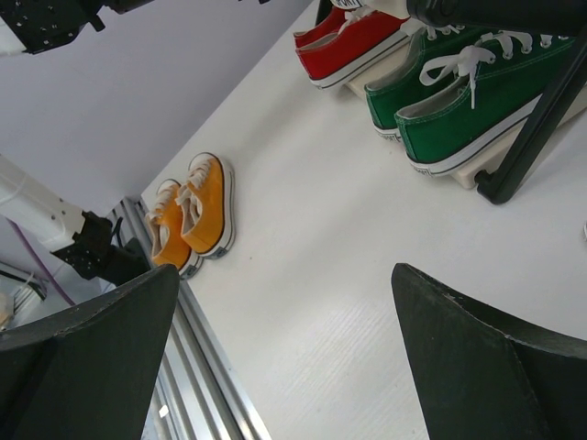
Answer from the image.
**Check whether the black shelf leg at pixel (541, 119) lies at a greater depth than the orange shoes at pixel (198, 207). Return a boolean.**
False

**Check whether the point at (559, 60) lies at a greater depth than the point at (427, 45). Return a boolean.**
False

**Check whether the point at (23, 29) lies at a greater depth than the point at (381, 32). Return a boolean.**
False

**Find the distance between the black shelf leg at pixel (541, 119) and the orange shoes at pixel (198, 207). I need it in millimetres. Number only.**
444

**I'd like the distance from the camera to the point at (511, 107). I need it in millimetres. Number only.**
334

